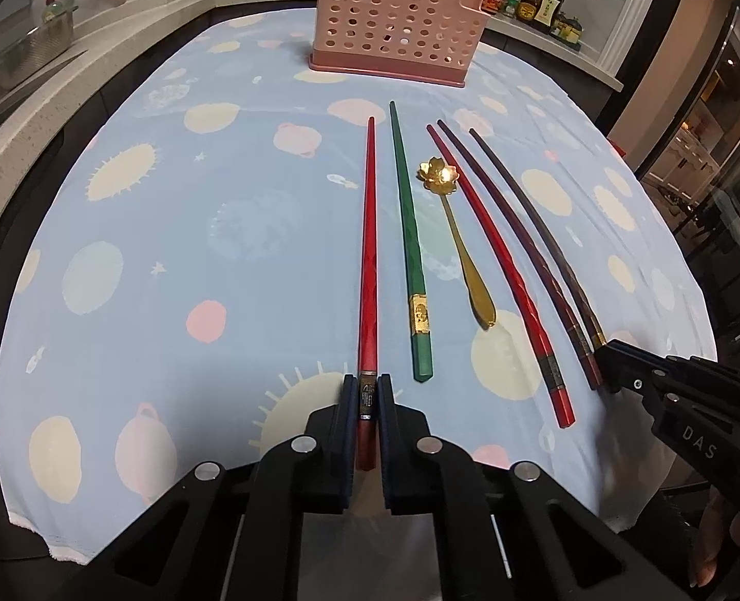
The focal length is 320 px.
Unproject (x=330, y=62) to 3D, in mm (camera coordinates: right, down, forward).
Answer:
(-41, -253, 265)

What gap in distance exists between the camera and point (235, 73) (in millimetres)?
247

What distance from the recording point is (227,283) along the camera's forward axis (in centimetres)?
13.9

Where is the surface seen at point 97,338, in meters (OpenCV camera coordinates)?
(-0.135, 0.019, 0.112)

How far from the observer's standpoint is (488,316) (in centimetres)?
14.9

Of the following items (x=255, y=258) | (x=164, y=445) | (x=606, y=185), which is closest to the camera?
(x=164, y=445)

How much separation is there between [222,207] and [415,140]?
150mm

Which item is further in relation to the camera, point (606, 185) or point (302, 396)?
point (606, 185)

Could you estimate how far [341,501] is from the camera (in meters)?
0.065

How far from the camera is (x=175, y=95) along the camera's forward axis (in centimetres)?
21.8

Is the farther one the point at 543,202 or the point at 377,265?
the point at 543,202

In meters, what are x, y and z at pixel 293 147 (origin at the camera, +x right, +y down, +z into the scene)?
(-0.052, -0.104, 0.194)

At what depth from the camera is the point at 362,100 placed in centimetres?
24.0

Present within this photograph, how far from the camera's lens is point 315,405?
0.120m

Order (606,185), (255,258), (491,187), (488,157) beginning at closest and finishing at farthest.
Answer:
1. (255,258)
2. (491,187)
3. (488,157)
4. (606,185)

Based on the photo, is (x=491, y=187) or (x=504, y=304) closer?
(x=504, y=304)

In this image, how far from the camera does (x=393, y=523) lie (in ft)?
0.329

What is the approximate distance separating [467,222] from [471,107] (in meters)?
0.185

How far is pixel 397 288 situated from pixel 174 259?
11.5cm

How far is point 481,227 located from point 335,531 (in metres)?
0.179

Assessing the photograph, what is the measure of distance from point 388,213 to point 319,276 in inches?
2.27

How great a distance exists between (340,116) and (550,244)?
0.606 feet

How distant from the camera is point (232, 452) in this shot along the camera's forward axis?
10.4 centimetres
